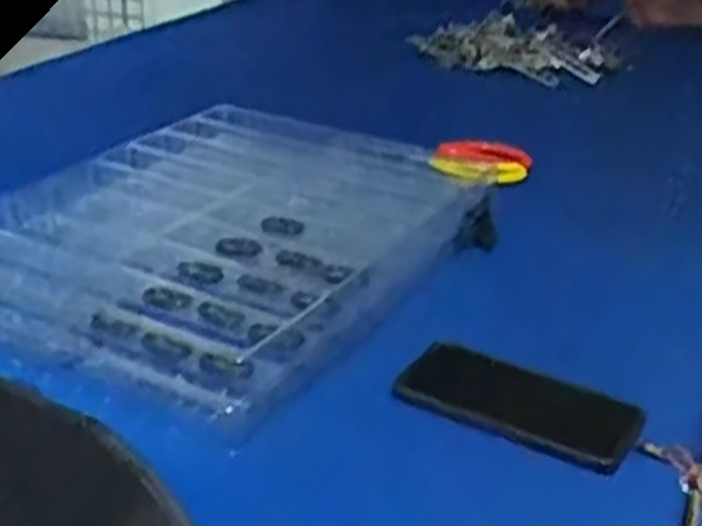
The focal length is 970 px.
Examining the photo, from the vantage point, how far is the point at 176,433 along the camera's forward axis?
668 mm

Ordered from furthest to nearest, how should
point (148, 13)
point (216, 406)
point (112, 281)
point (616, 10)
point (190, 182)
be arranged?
point (148, 13) > point (616, 10) > point (190, 182) > point (112, 281) > point (216, 406)

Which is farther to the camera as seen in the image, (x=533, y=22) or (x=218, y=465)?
(x=533, y=22)

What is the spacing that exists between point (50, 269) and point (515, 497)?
39.9 cm

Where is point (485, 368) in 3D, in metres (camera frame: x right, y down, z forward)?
(0.095, 0.075, 0.690)

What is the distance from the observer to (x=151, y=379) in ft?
2.208

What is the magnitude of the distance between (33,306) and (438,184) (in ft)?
1.275

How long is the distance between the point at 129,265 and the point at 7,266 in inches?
4.24

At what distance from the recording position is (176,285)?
2.416ft

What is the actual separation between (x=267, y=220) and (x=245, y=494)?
0.279 m

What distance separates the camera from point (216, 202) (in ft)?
2.814

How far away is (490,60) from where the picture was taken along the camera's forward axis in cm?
152.2

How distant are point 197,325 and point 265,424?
3.54 inches

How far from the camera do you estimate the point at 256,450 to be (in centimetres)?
66.7

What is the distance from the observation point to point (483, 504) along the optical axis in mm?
686

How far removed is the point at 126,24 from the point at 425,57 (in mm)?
1187

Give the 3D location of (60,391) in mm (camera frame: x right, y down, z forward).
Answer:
(-211, 93, 704)

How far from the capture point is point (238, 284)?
76.0cm

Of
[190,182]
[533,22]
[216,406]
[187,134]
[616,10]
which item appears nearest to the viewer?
[216,406]

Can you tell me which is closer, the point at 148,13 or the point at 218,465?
the point at 218,465

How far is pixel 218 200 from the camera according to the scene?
2.841ft

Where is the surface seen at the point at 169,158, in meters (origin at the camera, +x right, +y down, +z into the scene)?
(-0.181, -0.104, 0.968)

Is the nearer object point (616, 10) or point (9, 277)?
point (9, 277)
